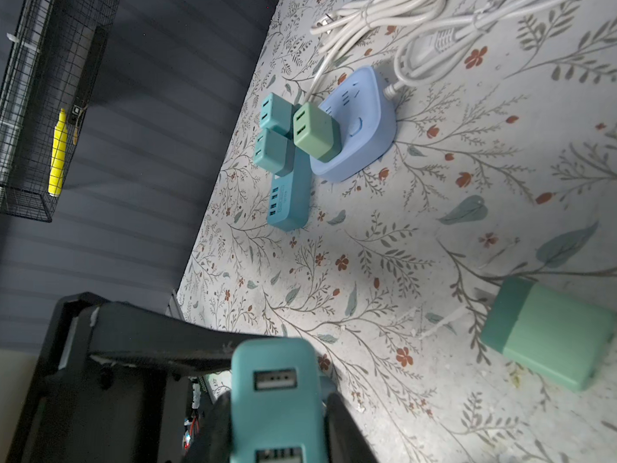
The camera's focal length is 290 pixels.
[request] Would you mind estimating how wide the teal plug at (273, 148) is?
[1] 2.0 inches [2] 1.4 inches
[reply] [1]
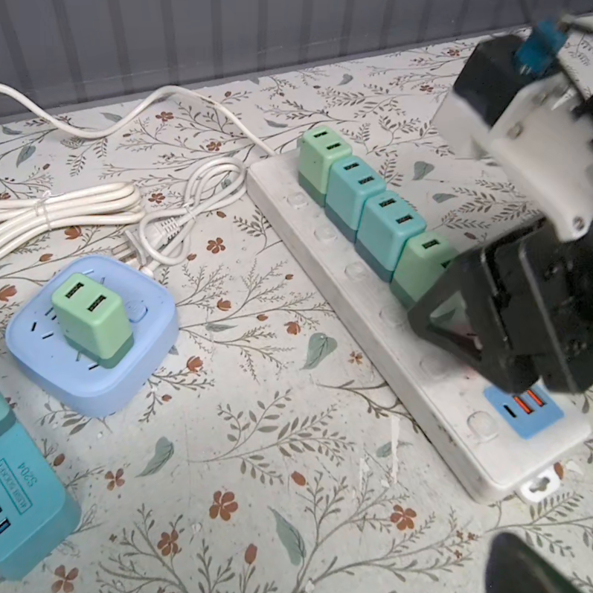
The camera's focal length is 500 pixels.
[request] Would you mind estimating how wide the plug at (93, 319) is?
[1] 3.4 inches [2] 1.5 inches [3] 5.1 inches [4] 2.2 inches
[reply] [4]
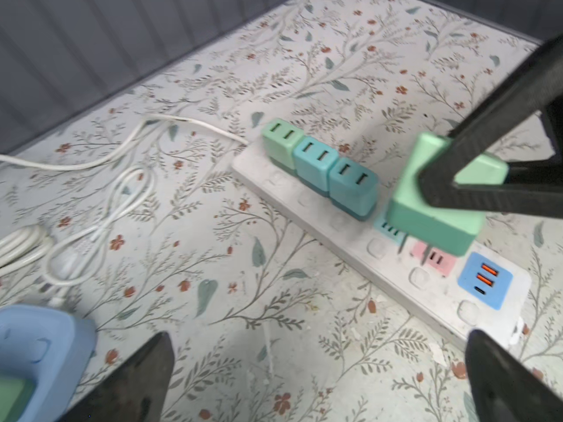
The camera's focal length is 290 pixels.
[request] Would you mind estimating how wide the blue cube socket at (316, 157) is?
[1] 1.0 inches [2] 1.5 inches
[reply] [2]
